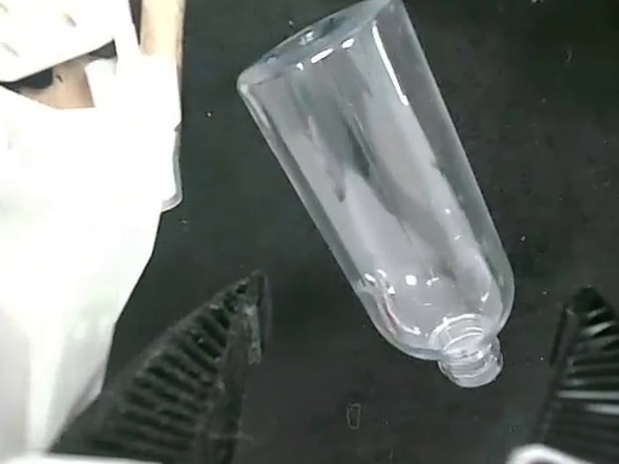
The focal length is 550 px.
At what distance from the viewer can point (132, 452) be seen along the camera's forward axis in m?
0.084

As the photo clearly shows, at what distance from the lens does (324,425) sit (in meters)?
0.216

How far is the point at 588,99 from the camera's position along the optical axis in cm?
15.2

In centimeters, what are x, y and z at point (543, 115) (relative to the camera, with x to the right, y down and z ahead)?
(6.6, -3.3, 15.4)

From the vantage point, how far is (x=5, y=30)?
134 millimetres

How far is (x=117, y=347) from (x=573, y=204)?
0.157 meters

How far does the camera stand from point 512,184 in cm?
16.4

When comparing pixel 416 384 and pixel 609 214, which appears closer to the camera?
pixel 609 214

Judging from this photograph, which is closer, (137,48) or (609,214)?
(137,48)

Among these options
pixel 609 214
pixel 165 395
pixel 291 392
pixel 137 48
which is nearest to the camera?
pixel 165 395

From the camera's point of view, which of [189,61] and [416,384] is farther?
[416,384]

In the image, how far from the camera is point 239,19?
139 millimetres

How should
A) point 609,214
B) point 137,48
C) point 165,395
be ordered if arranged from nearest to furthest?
point 165,395 < point 137,48 < point 609,214

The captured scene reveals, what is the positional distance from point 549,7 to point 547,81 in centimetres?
1.9

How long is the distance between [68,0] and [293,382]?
0.466ft

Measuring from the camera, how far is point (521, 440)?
0.732 ft

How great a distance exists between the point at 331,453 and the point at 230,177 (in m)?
0.129

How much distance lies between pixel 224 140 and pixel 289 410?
111mm

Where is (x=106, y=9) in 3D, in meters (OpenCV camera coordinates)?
(-0.050, -0.056, 0.135)

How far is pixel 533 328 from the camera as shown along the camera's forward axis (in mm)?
193

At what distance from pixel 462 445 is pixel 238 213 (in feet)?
0.450

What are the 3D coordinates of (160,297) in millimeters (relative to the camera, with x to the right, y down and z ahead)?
(-49, 22, 181)

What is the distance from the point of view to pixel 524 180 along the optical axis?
0.164 metres
